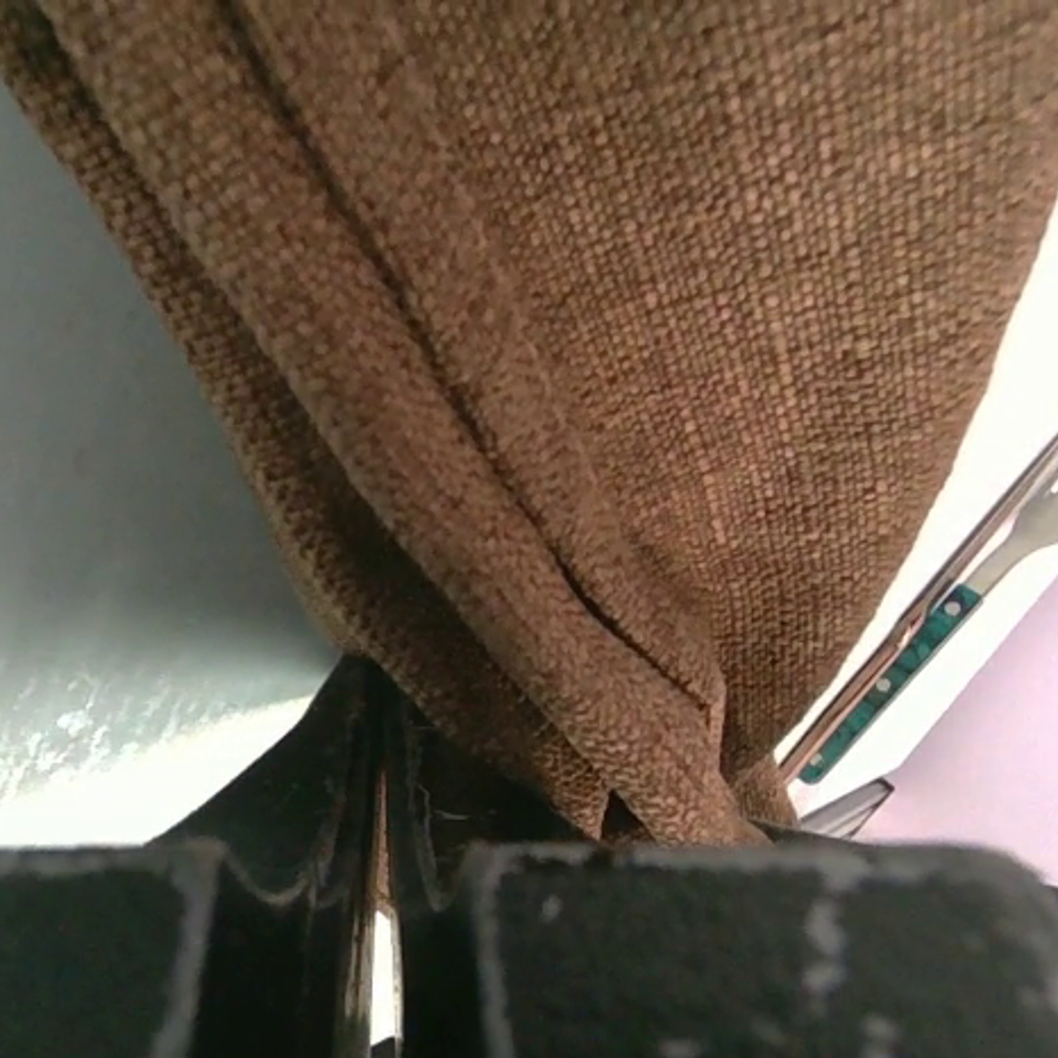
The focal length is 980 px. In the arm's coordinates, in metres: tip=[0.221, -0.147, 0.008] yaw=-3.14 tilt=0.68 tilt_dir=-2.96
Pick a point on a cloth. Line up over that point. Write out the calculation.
Cloth: at (582, 259)
Spot straight below the gripper: (367, 652)
Gap right in the image ~ 0.006 m
Gap up in the image ~ 0.074 m
Image right, in the arm's axes = (cos(yaw), sin(yaw)) = (cos(-3.14), sin(-3.14)) = (-1.000, -0.002)
Image up, in the arm's axes = (-sin(yaw), cos(yaw)) = (0.002, -1.000)
Move = gap right * image right + gap up * image up = 0.006 * (-1.000, -0.002) + 0.074 * (0.002, -1.000) = (-0.006, -0.074) m
Goal = tip + move = (0.221, -0.147) + (-0.006, -0.074) = (0.215, -0.221) m
Distance to move = sqrt((-0.006)**2 + (-0.074)**2) = 0.074 m
Lined up before moving (within 0.02 m)? 0.074 >= 0.02, so no
